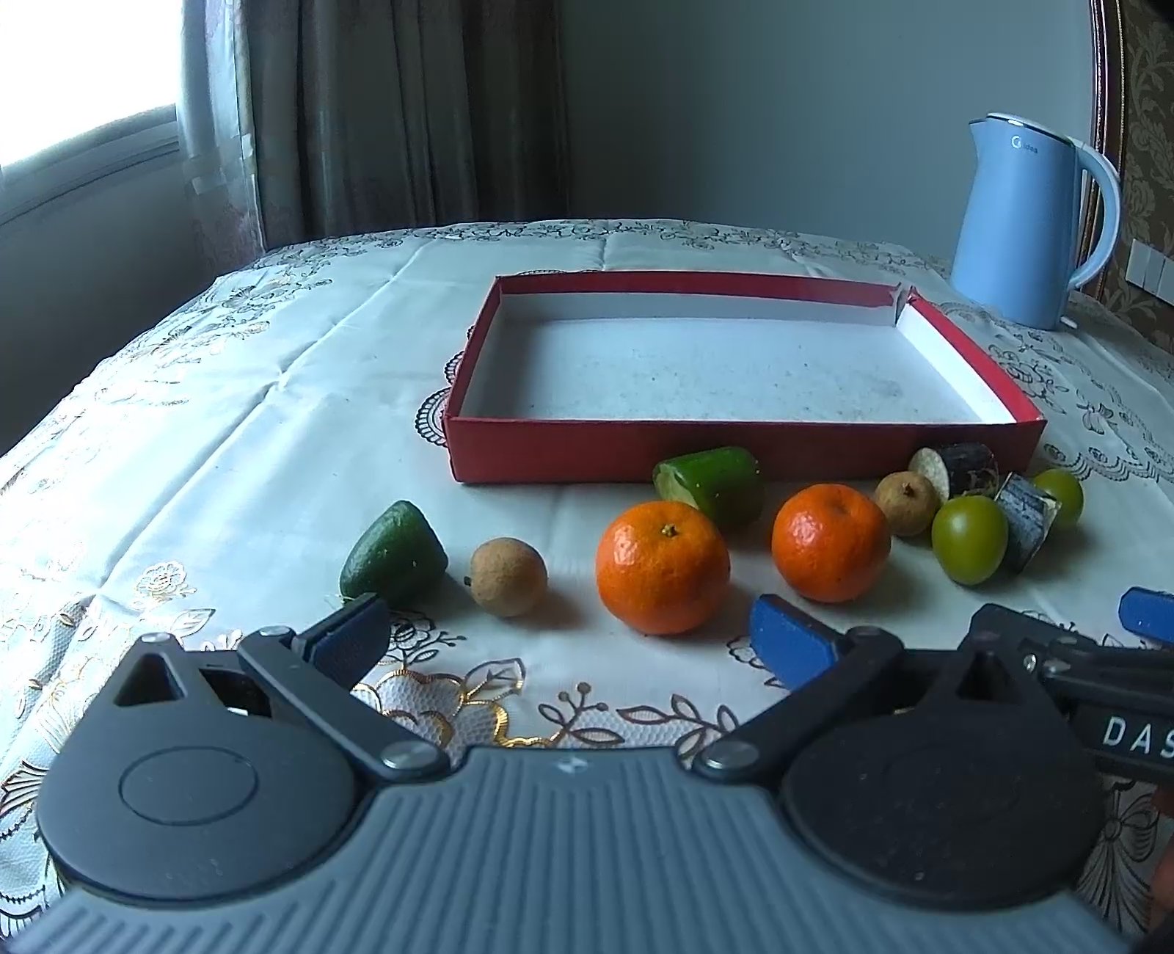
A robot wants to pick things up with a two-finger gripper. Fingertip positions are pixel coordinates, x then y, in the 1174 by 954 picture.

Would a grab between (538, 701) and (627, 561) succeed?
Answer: No

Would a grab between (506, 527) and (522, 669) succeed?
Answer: Yes

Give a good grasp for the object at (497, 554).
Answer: [[486, 659], [531, 534]]

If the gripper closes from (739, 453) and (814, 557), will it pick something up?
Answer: No

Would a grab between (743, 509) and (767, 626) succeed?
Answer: No

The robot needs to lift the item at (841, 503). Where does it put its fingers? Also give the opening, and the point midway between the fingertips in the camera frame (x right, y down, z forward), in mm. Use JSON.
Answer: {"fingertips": [[776, 506], [857, 635]], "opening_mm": 66, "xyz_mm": [86, 35, 181]}

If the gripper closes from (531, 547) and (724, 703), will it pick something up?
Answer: No

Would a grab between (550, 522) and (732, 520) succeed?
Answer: No

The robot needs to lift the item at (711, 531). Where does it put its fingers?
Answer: [[564, 575], [756, 601]]

